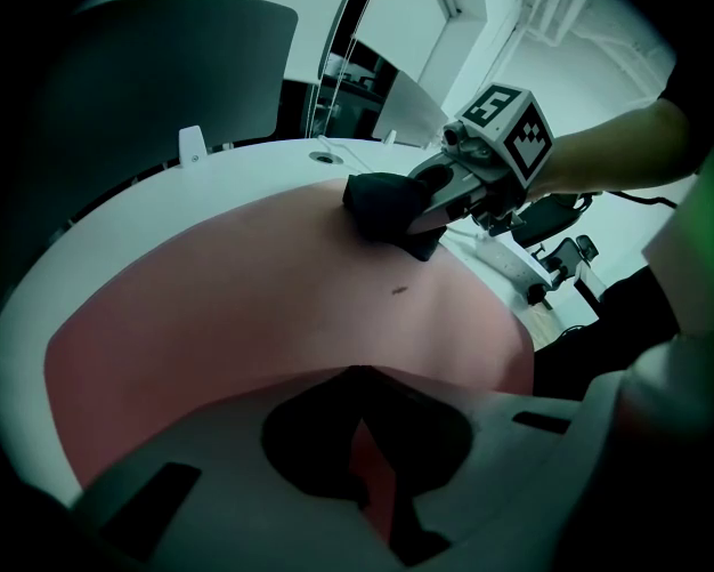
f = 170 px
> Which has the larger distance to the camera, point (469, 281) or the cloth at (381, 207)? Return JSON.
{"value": "point (469, 281)"}
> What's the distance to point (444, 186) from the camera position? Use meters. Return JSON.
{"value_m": 0.144}
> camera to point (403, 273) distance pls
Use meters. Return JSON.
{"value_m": 0.163}
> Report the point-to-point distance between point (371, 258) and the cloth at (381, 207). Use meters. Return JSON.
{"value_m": 0.048}
